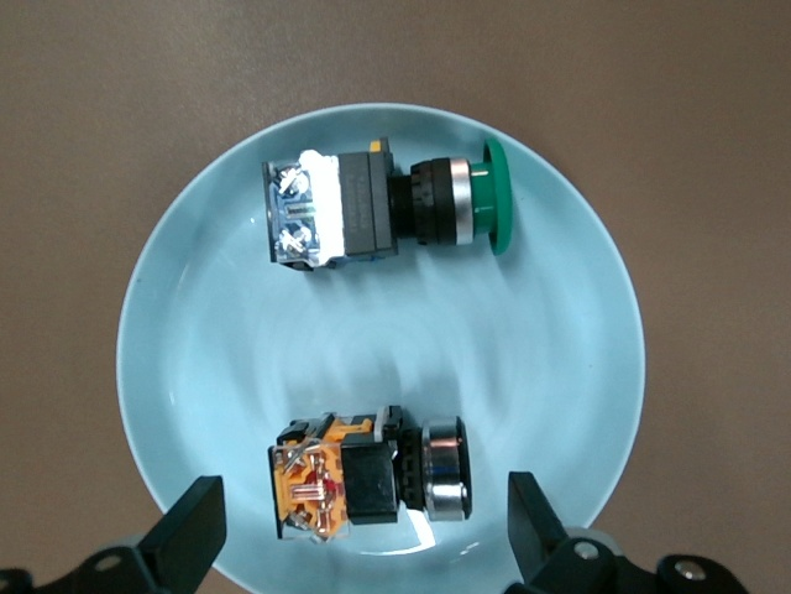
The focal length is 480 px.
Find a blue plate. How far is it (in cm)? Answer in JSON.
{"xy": [520, 343], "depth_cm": 18.1}
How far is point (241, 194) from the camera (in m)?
0.173
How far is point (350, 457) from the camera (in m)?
0.157
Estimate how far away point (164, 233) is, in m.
0.165
